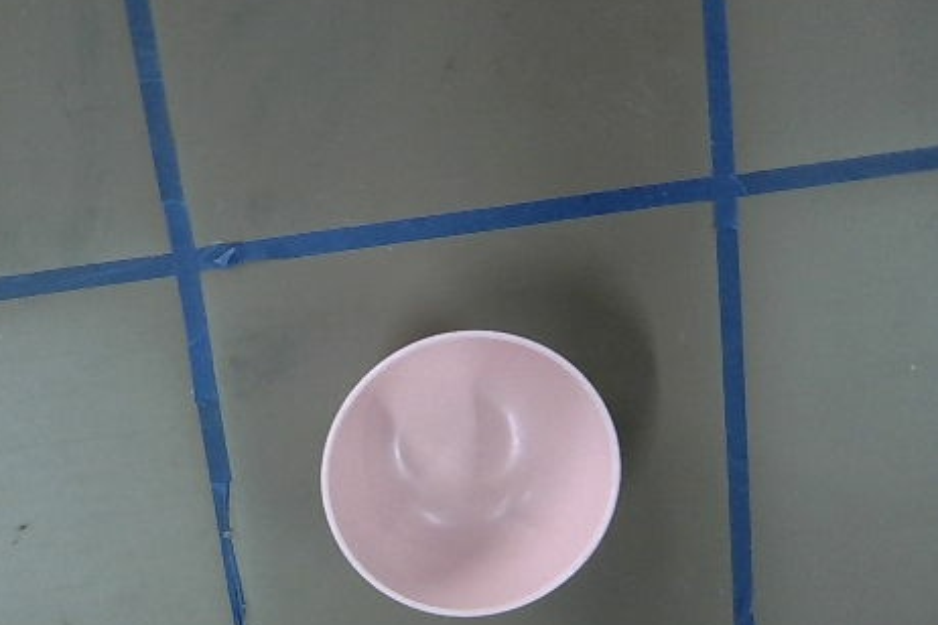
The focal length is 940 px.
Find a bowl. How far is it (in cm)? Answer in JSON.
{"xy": [472, 451], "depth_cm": 42.5}
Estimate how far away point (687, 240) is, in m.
0.413
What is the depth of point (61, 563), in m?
0.433
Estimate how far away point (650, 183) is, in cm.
40.7
